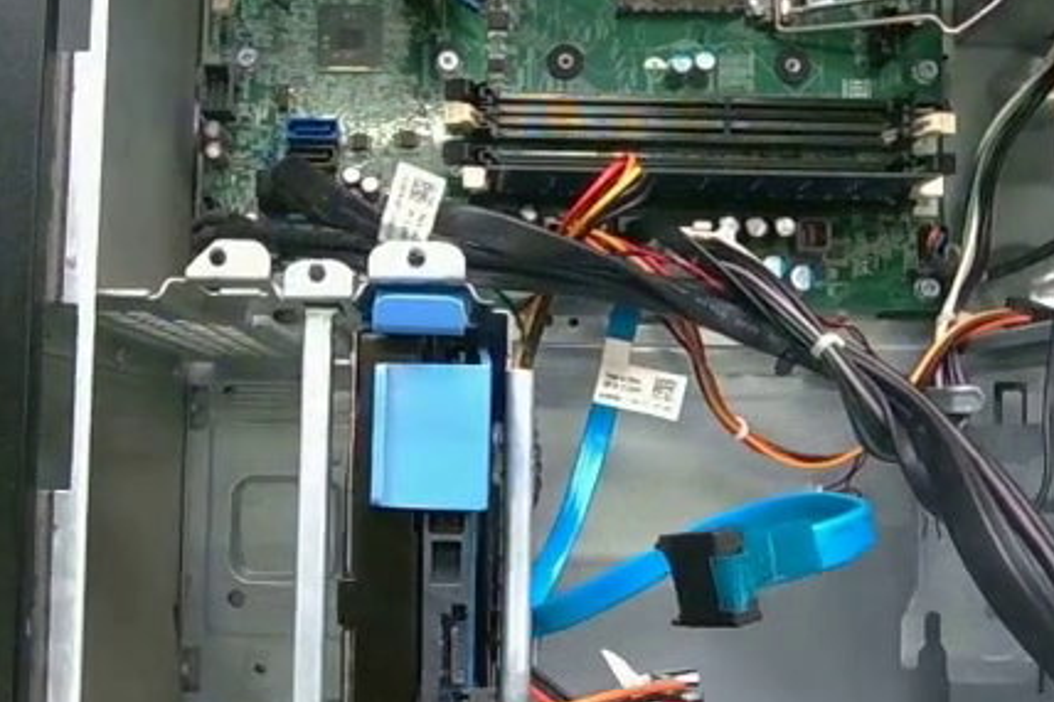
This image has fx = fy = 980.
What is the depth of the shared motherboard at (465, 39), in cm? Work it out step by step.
Physical size ≈ 24.2 cm
Edge pixels: (208, 35), (941, 48)
Size in pixels = sqrt((941 - 208)^2 + (48 - 35)^2) = 733 px
Depth = focal length * physical size / size in pixels = 980 * 24.2 / 733 = 32.4 cm
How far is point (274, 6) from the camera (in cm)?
32.5
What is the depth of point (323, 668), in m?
0.178
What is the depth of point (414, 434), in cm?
17.6
